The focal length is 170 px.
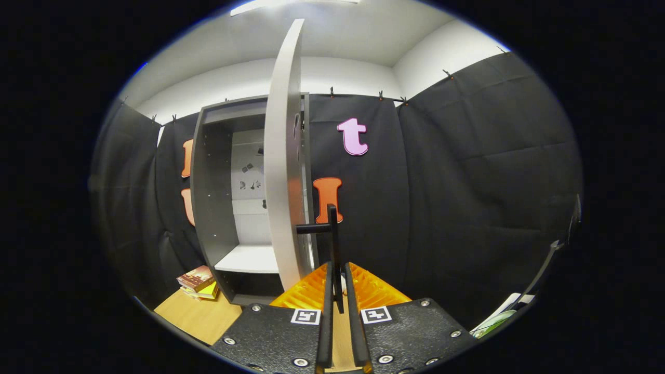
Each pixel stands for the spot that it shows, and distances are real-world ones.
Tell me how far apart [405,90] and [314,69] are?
81.0 centimetres

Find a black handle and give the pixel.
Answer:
[334, 234]

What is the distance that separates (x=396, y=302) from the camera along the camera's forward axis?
0.237 feet

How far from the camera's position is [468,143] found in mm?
621

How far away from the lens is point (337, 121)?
95.7cm

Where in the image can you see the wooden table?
(197, 314)

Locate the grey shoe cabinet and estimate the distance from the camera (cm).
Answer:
(213, 197), 50.4 cm

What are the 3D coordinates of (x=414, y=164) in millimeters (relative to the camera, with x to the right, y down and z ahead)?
(492, -210, 989)

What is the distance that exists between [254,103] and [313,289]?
0.583 m

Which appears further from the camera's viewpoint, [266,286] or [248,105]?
[266,286]

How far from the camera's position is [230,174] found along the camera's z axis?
676 mm

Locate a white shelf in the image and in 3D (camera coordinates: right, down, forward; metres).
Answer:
[249, 258], at (-0.325, 0.275, 0.530)

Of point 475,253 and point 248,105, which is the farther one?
point 475,253

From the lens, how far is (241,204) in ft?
2.259

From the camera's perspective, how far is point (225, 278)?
46.7 cm

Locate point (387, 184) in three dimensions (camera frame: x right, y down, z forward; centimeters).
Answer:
(30.4, -6.3, 99.0)

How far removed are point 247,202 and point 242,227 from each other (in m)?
0.137

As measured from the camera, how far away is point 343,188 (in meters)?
0.971

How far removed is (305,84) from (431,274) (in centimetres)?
175.5

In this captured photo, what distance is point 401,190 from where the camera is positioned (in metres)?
0.995

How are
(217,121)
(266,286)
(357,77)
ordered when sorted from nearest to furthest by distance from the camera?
(217,121)
(266,286)
(357,77)
